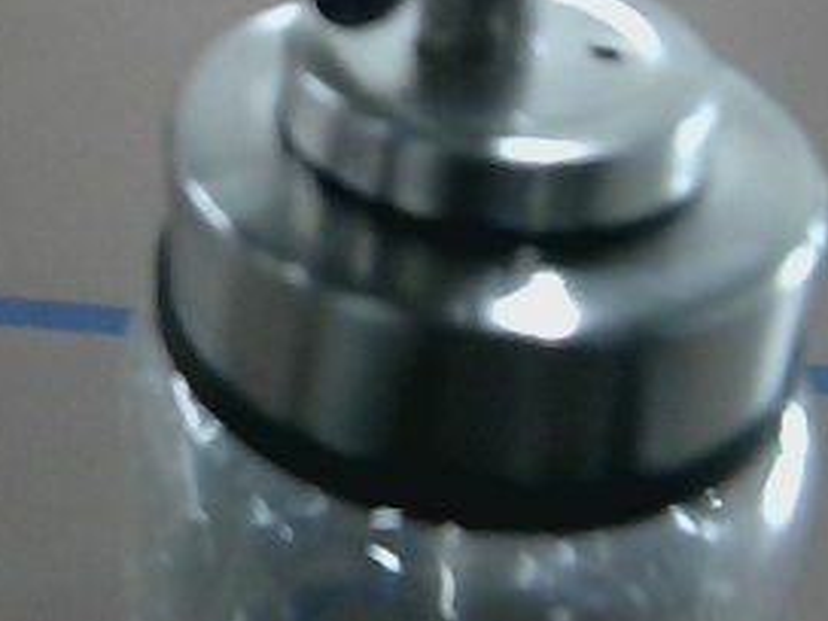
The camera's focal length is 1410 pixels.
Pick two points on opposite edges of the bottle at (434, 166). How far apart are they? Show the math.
Real size ~ 4.9 cm
Endpoints: (173, 151), (826, 189)
Apparent size = sqrt((826 - 173)**2 + (189 - 151)**2) = 654 px
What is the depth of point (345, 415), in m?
0.10
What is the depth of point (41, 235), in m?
0.36
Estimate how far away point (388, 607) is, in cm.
10.2
